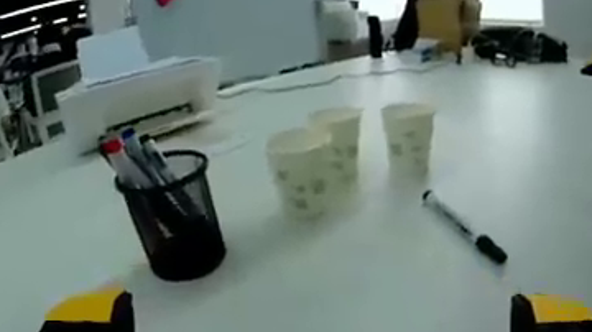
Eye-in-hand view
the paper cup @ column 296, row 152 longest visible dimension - 9.7 cm
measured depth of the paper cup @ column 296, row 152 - 33.7 cm
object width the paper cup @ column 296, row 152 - 5.8 cm
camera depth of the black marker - 27.1 cm
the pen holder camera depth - 26.4 cm
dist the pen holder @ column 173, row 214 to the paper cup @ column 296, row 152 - 13.2 cm
